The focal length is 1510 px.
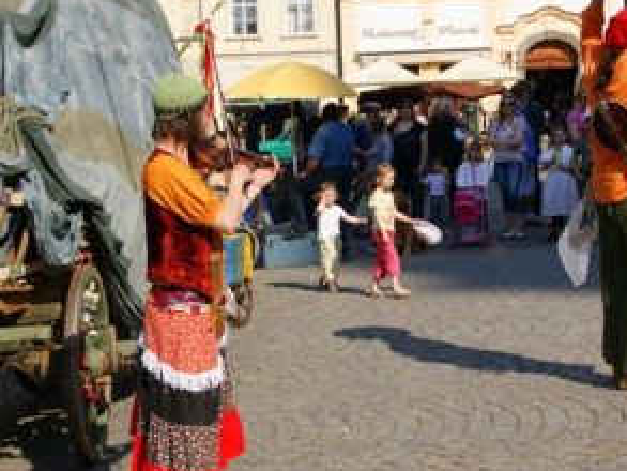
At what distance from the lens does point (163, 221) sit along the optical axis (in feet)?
18.2

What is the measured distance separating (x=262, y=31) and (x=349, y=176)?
29574 millimetres

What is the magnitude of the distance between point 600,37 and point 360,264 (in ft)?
26.6

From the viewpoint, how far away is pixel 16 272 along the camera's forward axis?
23.3ft

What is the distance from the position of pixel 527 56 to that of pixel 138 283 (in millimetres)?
39411

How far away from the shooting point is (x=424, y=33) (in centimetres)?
4627

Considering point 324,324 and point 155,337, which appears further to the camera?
point 324,324

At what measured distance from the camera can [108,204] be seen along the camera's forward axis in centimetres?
751

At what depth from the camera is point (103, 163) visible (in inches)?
305

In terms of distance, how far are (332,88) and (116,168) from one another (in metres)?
13.3

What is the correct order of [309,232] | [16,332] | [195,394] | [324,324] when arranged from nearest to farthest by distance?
[195,394], [16,332], [324,324], [309,232]

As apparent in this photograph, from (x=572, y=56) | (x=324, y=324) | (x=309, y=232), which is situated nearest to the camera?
(x=324, y=324)

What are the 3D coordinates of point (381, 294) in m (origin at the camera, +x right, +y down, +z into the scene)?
(0.62, 0.53, 13.70)

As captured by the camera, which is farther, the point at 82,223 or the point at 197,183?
the point at 82,223

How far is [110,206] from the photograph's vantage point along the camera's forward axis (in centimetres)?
752

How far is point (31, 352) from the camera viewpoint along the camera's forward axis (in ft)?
23.6

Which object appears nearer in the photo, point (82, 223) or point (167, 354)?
point (167, 354)

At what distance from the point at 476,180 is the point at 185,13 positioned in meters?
31.8

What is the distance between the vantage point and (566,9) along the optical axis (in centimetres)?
4551

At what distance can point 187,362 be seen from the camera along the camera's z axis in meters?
5.52

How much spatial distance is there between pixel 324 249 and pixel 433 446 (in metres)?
6.97

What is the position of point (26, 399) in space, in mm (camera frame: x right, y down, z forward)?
(-1776, 1014, 9498)

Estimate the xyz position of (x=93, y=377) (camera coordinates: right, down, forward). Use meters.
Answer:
(-1.04, 0.67, 7.20)
